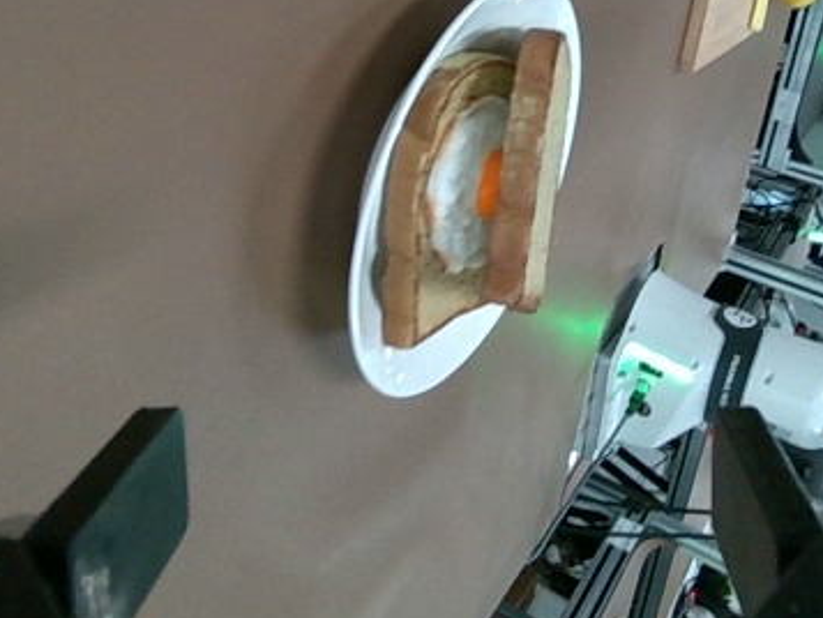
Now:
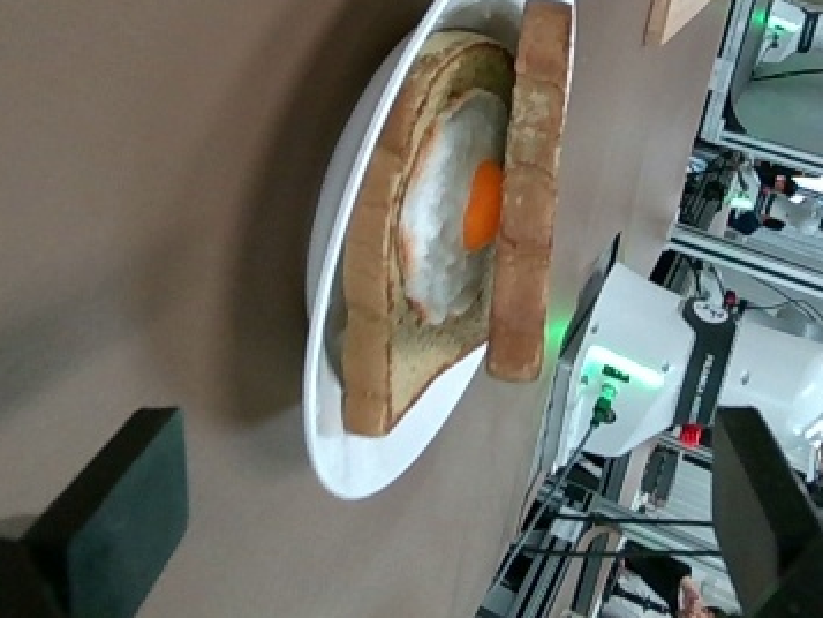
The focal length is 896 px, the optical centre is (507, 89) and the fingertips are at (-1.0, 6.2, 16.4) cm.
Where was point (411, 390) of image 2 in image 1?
[435, 320]
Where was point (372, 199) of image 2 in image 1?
[406, 171]
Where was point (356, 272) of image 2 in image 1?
[394, 226]
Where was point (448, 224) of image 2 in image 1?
[463, 194]
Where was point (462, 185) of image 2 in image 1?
[475, 166]
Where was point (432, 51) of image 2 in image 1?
[454, 66]
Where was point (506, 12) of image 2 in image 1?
[517, 38]
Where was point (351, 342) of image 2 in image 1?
[390, 279]
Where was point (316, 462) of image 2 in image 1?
[360, 360]
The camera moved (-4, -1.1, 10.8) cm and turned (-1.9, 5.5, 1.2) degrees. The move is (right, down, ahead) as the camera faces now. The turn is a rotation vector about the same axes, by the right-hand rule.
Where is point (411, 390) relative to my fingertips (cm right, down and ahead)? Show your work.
Same point in image 1: (435, 320)
Lens distortion: small
Corrected for the turn = (435, 320) rotated by (1.9, -5.5, -1.2) degrees = (353, 294)
Shift in y = 294 - 390 = -96 px
Pixels from centre = 294 - 89 = 205 px
Depth = (focal length * move down - pixels from centre * move ahead) / shift = (896 * (-1.1) - 205 * 10.8) / (-96) = (-985.6 - 2214) / (-96) = -3199.6 / (-96) = 33.3 cm
Right of the camera = (x - centre x) * depth / focal length = (411 - 507) * 33.3 / 896 = -3.6 cm
Down from the camera = (y - centre y) * depth / focal length = (390 - 89) * 33.3 / 896 = 11.2 cm
Offset = (right, down, depth) - fingertips = (-3.6, 11.2, 33.3) - (-1.0, 6.2, 16.4) = (-2.6, 5.0, 16.9) cm
If I closed now, would that point be between the fingertips? no
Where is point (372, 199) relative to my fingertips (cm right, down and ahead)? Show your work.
Same point in image 1: (406, 171)
Lens distortion: small
Corrected for the turn = (406, 171) rotated by (1.9, -5.5, -1.2) degrees = (320, 145)
Shift in y = 145 - 199 = -54 px
Pixels from centre = 145 - 89 = 56 px
Depth = (focal length * move down - pixels from centre * move ahead) / shift = (896 * (-1.1) - 56 * 10.8) / (-54) = (-985.6 - 604.8) / (-54) = -1590.4 / (-54) = 29.5 cm
Right of the camera = (x - centre x) * depth / focal length = (372 - 507) * 29.5 / 896 = -4.4 cm
Down from the camera = (y - centre y) * depth / focal length = (199 - 89) * 29.5 / 896 = 3.6 cm
Offset = (right, down, depth) - fingertips = (-4.4, 3.6, 29.5) - (-1.0, 6.2, 16.4) = (-3.4, -2.6, 13.1) cm
If I closed now, would that point be between the fingertips? no
